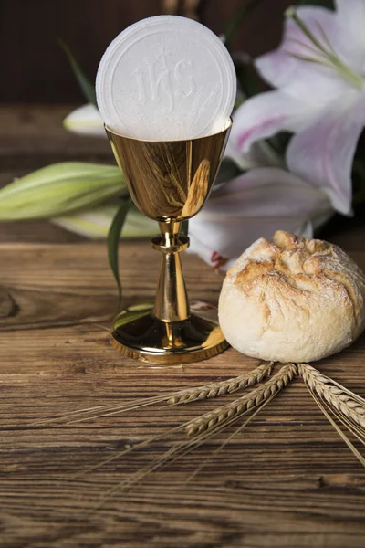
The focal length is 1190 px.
What depth would a depth sensor at the camera report for the white communion wafer? No need to be exact. Answer in a sentence.
Answer: From where the picture was taken, the white communion wafer is about 594 mm away.
How much distance separates the camera from the white lily flower at pixel 255,213? No need to be exact. Answer in a sentence.
Answer: The z-distance from the camera to the white lily flower at pixel 255,213 is 729 mm.
the camera and the chalice base less than 900 mm apart?
Answer: yes
What distance separates the wheat stalk at pixel 168,398 from pixel 341,231? No need to be exact. Answer in a sentence.
Answer: The segment joining the wheat stalk at pixel 168,398 and pixel 341,231 has a length of 255 mm.
Estimate the distance that separates the chalice base at pixel 168,335 and the white communion wafer at pixel 165,81. No need to be exact. Answer in a sentence.
Answer: Measured point to point, the chalice base at pixel 168,335 and the white communion wafer at pixel 165,81 are 145 mm apart.
